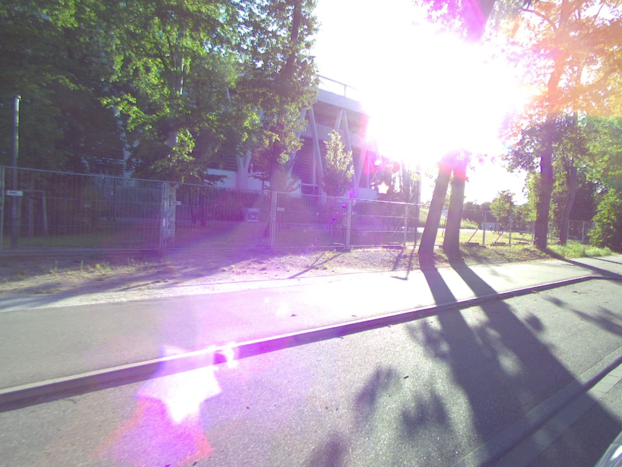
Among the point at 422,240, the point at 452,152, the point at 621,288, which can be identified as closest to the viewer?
the point at 621,288

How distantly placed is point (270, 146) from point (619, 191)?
980 inches

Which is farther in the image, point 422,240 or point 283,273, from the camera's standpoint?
point 422,240

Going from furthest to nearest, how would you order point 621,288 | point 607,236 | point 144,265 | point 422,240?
point 607,236, point 422,240, point 621,288, point 144,265

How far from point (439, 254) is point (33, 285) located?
11352 millimetres

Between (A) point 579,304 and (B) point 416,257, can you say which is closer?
(A) point 579,304

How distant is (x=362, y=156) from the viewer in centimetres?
7607

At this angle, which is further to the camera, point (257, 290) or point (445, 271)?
point (445, 271)

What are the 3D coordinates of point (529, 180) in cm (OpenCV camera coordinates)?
(1156, -270, 2080)

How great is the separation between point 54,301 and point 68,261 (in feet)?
12.4

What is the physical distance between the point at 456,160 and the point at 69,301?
1392cm

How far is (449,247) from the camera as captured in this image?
52.1 feet

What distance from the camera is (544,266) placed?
43.3 ft

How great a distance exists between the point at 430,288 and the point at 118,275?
6039mm

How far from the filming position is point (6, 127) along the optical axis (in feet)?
49.6

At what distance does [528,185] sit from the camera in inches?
825

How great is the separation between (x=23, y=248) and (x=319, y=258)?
7975 millimetres

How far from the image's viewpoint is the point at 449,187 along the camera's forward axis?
13263 millimetres

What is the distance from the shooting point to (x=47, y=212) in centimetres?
1788

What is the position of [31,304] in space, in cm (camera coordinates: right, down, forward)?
(-366, 90, 529)

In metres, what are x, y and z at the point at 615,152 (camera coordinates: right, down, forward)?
(21.41, -5.50, 27.44)

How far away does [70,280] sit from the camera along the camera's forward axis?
6.93 metres

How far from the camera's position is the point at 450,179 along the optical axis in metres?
15.6
